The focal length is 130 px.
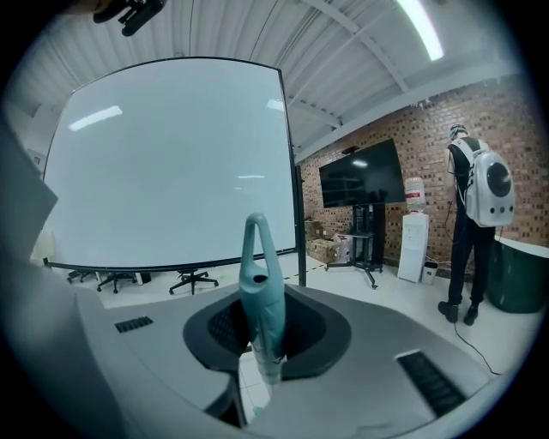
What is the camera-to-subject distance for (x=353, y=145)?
1946 millimetres

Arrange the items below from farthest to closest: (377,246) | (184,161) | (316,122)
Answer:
1. (316,122)
2. (377,246)
3. (184,161)

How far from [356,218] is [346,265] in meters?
0.734

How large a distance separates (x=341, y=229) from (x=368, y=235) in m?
1.087

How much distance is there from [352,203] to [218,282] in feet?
7.053

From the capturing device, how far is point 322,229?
295.8cm

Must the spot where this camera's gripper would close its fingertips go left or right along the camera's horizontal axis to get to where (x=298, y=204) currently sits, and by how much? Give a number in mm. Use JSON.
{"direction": "right", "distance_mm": 108}

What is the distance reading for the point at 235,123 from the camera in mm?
374

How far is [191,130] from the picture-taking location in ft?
1.056

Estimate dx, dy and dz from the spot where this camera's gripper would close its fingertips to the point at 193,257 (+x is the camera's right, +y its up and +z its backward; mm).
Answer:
(-231, -67, -241)

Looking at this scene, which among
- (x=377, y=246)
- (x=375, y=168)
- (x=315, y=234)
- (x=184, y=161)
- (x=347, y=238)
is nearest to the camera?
(x=184, y=161)

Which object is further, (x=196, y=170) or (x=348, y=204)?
(x=348, y=204)

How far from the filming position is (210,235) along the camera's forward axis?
1.201ft

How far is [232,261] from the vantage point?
1.290 ft

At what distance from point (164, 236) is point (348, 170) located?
192.3cm

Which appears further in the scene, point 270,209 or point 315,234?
point 315,234

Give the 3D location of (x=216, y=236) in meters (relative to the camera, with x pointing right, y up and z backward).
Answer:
(-0.168, -0.055, -0.373)

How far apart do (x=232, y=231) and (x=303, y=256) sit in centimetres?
28.0

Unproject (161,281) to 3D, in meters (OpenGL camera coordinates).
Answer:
(-1.724, -0.999, -1.530)

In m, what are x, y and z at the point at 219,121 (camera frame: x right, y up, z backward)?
(-0.175, 0.324, -0.352)

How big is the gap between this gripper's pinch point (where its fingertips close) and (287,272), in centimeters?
199.3

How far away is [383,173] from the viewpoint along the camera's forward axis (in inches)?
43.21

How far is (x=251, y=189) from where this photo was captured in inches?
16.04

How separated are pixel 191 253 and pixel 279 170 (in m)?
0.397

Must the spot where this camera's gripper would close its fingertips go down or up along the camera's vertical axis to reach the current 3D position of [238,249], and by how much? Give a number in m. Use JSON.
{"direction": "down", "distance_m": 0.049}

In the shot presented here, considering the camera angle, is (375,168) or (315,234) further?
(315,234)

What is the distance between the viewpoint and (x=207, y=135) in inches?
13.50
